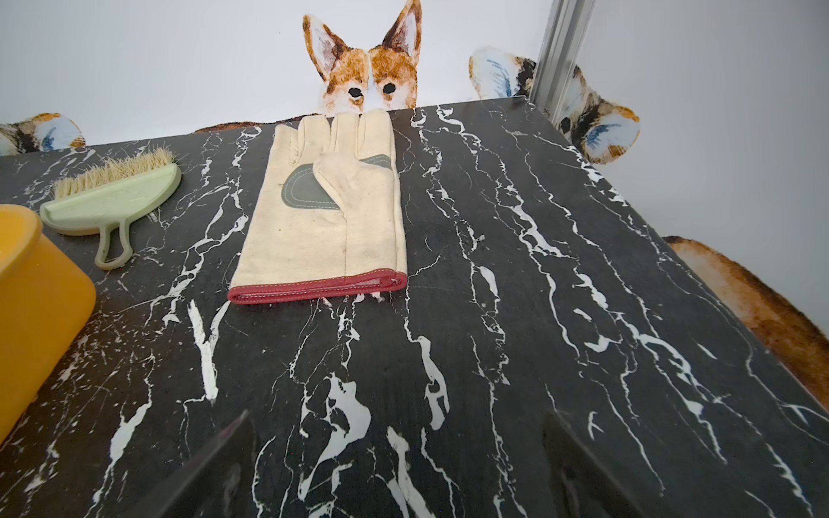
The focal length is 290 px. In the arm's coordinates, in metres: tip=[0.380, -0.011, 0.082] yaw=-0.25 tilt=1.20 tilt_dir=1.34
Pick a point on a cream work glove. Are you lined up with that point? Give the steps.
Cream work glove: pixel (328, 215)
Where the gripper would land if lowered vertically: (410, 469)
Error right in the image ~ -0.071 m
Error up in the image ~ 0.172 m
Image right, in the arm's axes = (cos(yaw), sin(yaw)) = (cos(-0.25), sin(-0.25)) = (0.969, -0.247)
Image up, in the arm's axes = (-sin(yaw), cos(yaw)) = (0.247, 0.969)
Move = error right * image right + error up * image up = -0.071 * (0.969, -0.247) + 0.172 * (0.247, 0.969) = (-0.026, 0.184) m
Target = tip + move = (0.380, -0.011) + (-0.026, 0.184) = (0.354, 0.173) m
Distance to move = sqrt((-0.026)**2 + 0.184**2) = 0.186 m
Lined up (within 0.02 m)? 0.186 >= 0.02, so no
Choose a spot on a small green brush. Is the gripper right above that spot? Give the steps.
Small green brush: pixel (112, 202)
Where the gripper would land if lowered vertically: (410, 469)
Error right in the image ~ -0.288 m
Error up in the image ~ 0.200 m
Image right, in the arm's axes = (cos(yaw), sin(yaw)) = (cos(-0.25), sin(-0.25)) = (0.969, -0.247)
Image up, in the arm's axes = (-sin(yaw), cos(yaw)) = (0.247, 0.969)
Move = error right * image right + error up * image up = -0.288 * (0.969, -0.247) + 0.200 * (0.247, 0.969) = (-0.230, 0.265) m
Target = tip + move = (0.380, -0.011) + (-0.230, 0.265) = (0.150, 0.254) m
Distance to move = sqrt((-0.230)**2 + 0.265**2) = 0.351 m
Lined up (within 0.02 m)? 0.351 >= 0.02, so no
